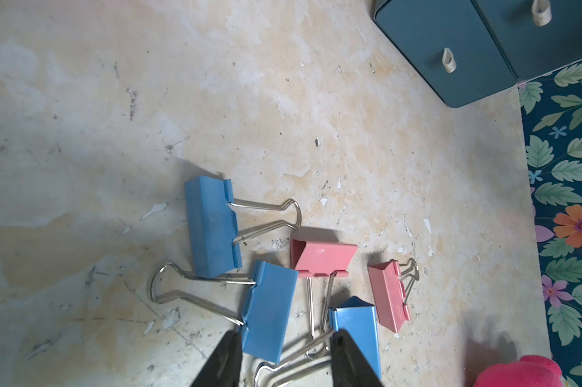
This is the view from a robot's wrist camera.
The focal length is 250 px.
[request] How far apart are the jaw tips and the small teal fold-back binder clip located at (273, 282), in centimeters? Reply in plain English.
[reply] Distance from the claw tips to the small teal fold-back binder clip located at (273, 282) is estimated at 6.0 centimeters.
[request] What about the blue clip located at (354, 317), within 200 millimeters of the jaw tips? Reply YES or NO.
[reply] YES
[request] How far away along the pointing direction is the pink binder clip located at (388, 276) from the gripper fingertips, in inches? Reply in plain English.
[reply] Ignoring sideways offset, the pink binder clip located at (388, 276) is ahead of the fingertips along the gripper's pointing direction by 3.9 inches.
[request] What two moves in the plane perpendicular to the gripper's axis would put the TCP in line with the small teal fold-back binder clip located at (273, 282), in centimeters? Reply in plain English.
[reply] The in-plane displacement from the gripper axis to the small teal fold-back binder clip located at (273, 282) amounts to 1.1 centimeters to the left and 2.3 centimeters down.
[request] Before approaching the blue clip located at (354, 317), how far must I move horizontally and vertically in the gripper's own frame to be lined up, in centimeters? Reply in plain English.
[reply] The alignment correction needed for the blue clip located at (354, 317) in the tool frame is 4.6 centimeters to the right and 6.4 centimeters down.
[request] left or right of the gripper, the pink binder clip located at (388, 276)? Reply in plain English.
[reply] In the photo, the pink binder clip located at (388, 276) is found to the right of the gripper.
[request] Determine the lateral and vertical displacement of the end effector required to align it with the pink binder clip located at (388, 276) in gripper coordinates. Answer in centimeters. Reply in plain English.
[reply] To center the pink binder clip located at (388, 276) on the tool axis, the gripper moves 8.4 centimeters to the right and 6.0 centimeters down.
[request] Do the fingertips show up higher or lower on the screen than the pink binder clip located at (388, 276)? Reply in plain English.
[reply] In the picture, the fingertips appear lower than the pink binder clip located at (388, 276).
